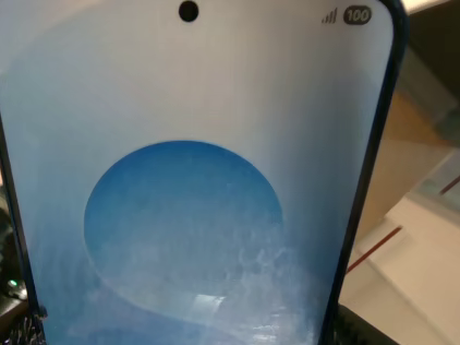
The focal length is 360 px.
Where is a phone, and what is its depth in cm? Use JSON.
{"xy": [189, 112], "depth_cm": 7.0}
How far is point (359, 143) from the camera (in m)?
0.072
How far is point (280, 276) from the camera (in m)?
0.084
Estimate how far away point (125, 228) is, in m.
0.079
